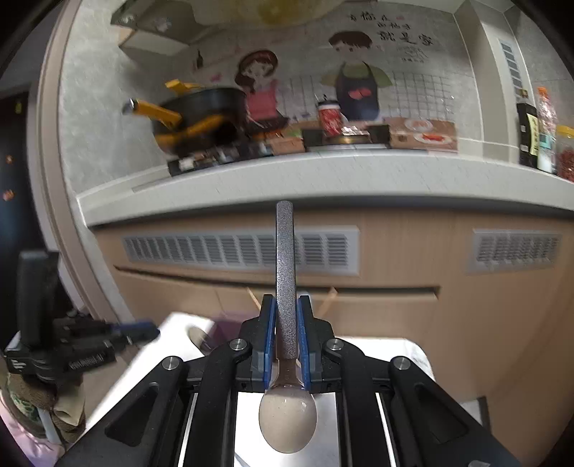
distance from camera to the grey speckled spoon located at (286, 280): 0.13 m.
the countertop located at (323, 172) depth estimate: 0.27 m.
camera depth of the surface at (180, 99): 0.43 m.
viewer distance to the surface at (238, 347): 0.08 m.
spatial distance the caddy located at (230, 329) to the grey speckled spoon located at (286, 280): 0.26 m.
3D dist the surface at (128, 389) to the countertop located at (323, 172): 0.53 m.
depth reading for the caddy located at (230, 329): 0.34 m.
